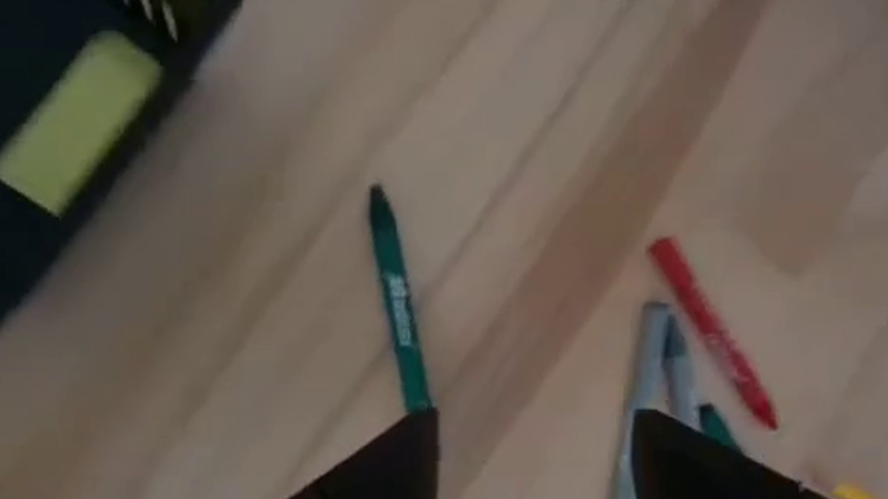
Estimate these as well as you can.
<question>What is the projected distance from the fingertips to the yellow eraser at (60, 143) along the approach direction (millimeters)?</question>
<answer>69mm</answer>
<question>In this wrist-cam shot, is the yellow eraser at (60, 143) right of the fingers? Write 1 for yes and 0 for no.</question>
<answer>0</answer>
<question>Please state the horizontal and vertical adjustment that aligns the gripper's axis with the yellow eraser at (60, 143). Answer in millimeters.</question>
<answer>left 122mm; up 48mm</answer>
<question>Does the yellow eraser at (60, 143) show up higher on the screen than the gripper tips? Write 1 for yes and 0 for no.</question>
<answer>1</answer>
